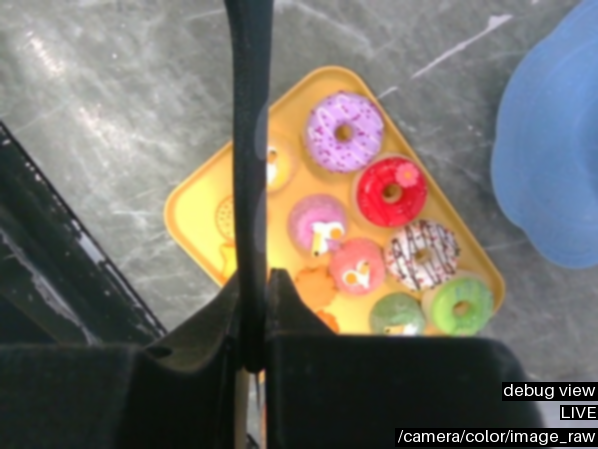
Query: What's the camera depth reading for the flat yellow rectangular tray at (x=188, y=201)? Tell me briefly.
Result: Roughly 37.9 centimetres from the viewpoint.
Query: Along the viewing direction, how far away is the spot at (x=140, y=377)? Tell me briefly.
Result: That's 3.7 centimetres.
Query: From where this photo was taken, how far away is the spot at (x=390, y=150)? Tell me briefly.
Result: The camera is 38.2 centimetres from the spot at (x=390, y=150).
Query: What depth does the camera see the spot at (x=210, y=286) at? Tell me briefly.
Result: That's 40.9 centimetres.
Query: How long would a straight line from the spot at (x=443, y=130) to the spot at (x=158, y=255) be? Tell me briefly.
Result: It's about 29.8 centimetres.
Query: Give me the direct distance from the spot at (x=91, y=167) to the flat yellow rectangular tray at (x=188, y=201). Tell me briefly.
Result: Roughly 9.4 centimetres.
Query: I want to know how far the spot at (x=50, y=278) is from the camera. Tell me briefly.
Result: It's about 38.9 centimetres away.
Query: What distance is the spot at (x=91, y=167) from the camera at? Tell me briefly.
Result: The depth is 36.5 centimetres.
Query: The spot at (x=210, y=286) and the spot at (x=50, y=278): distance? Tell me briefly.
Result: That's roughly 15.7 centimetres.
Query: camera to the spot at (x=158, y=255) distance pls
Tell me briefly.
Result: I'd say 39.5 centimetres.
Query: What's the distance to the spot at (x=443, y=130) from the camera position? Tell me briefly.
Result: Somewhere near 38.6 centimetres.
